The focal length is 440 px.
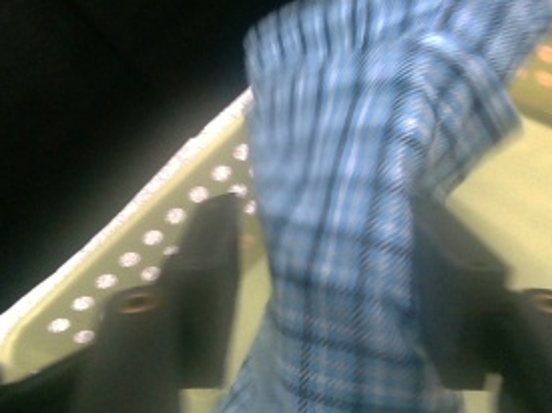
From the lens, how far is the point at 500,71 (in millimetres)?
116

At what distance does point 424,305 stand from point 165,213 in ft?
0.488

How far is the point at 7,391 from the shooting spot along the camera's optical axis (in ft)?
0.191

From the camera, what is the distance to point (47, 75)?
31.31 inches

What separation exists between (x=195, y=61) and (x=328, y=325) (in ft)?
3.011

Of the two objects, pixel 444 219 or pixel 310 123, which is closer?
pixel 444 219

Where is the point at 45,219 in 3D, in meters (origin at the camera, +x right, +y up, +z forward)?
(-0.484, -0.028, 0.916)

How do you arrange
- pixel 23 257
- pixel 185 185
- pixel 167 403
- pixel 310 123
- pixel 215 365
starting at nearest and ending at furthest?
1. pixel 167 403
2. pixel 215 365
3. pixel 310 123
4. pixel 185 185
5. pixel 23 257

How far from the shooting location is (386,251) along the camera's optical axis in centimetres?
10.2

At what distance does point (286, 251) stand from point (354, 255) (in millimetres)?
26

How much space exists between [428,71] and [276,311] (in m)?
0.080

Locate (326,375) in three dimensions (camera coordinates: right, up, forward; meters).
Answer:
(0.013, -0.045, 0.115)

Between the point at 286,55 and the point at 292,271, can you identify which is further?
the point at 286,55

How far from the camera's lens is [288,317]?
0.412 feet

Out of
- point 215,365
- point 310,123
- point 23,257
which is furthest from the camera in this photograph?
point 23,257

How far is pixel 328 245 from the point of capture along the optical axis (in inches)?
4.59

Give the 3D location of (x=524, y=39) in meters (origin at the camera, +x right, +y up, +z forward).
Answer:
(0.069, 0.046, 0.119)

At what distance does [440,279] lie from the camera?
0.081 m

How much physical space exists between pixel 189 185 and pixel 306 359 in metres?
0.116

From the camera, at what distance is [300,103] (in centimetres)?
14.1

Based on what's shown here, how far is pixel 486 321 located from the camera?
73mm

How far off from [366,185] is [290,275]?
3.5 centimetres

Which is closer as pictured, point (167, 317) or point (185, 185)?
point (167, 317)
